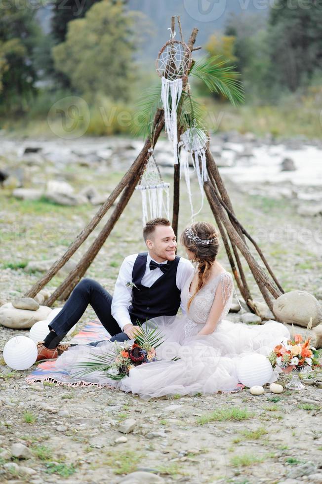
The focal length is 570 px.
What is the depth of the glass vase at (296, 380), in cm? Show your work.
Opposite edges: (295, 370), (295, 390)
Actual size: about 14.3 cm
Apparent size = 390 - 370 = 20 px
Depth = focal length * actual size / apparent size = 570 * 14.3 / 20 = 407.6 cm
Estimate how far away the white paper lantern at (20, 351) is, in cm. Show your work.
Opposite edges: (20, 335), (20, 370)
Actual size: about 26.9 cm
Apparent size = 370 - 335 = 35 px
Depth = focal length * actual size / apparent size = 570 * 26.9 / 35 = 438.1 cm
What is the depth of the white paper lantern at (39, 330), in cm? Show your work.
Opposite edges: (38, 321), (38, 343)
Actual size: about 18.3 cm
Apparent size = 343 - 321 = 22 px
Depth = focal length * actual size / apparent size = 570 * 18.3 / 22 = 474.1 cm
